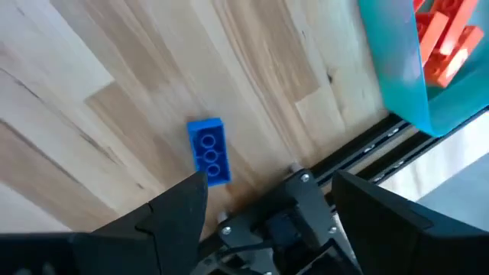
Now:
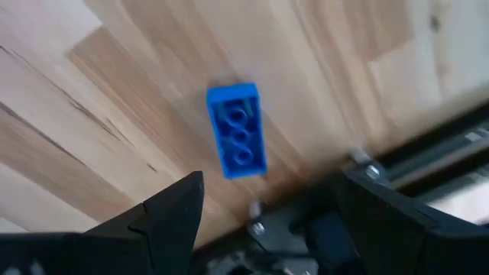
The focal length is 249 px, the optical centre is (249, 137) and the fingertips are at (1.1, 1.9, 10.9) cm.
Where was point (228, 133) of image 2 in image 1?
[202, 153]
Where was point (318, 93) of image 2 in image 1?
[263, 124]
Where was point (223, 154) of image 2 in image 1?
[198, 169]
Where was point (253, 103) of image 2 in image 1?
[219, 131]
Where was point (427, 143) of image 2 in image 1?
[340, 156]
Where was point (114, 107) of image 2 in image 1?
[116, 139]
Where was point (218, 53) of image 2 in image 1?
[195, 98]
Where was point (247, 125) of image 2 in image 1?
[215, 147]
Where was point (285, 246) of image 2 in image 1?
[247, 243]
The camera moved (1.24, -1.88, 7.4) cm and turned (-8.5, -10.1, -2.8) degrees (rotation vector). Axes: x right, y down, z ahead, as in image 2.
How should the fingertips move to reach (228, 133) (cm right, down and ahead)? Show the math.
In image 1: (202, 153)
Lens distortion: small
With the camera's turn undone = (202, 153) rotated by (8.5, 10.1, 2.8) degrees = (247, 115)
Shift in x = 247 - 228 = 19 px
Pixels from centre = 247 - 249 = -2 px
Depth = (focal length · move right - pixels from centre · move ahead) / shift = (249 · 1.24 - (-2) · 7.4) / 19 = (308.76 - (-14.8)) / 19 = 323.56 / 19 = 17.0 cm
Right of the camera = (x - centre x) · depth / focal length = (228 - 249) · 17.0 / 249 = -1.4 cm
Down from the camera = (y - centre y) · depth / focal length = (133 - 137) · 17.0 / 249 = -0.3 cm
From the fingertips = (right, down, depth) - fingertips = (-1.4, -0.3, 17.0) - (1.1, 1.9, 10.9) = (-2.5, -2.2, 6.1) cm
Between the fingers? no
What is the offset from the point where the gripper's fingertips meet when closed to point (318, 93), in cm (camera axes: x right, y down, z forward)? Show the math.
In image 1: (263, 124)
Lens distortion: small
With the camera's turn undone = (263, 124) rotated by (8.5, 10.1, 2.8) degrees = (310, 87)
Shift in x = 310 - 318 = -8 px, too small to triangulate
Depth by eye ≈ 18.8 cm
Right of the camera = (x - centre x) · depth / focal length = (318 - 249) · 18.8 / 249 = 5.2 cm
Down from the camera = (y - centre y) · depth / focal length = (93 - 137) · 18.8 / 249 = -3.3 cm
From the fingertips = (right, down, depth) - fingertips = (5.2, -3.3, 18.8) - (1.1, 1.9, 10.9) = (4.1, -5.2, 7.9) cm
Between the fingers? no
